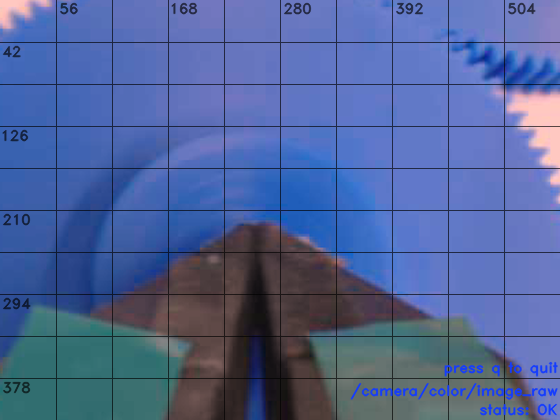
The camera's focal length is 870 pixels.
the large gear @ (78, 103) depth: 161 mm.
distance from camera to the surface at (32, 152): 159 mm.
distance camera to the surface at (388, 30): 171 mm.
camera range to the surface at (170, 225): 157 mm.
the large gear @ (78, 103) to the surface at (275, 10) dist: 42 mm.
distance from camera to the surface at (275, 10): 169 mm.
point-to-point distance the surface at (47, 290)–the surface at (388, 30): 82 mm.
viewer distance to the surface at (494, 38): 167 mm.
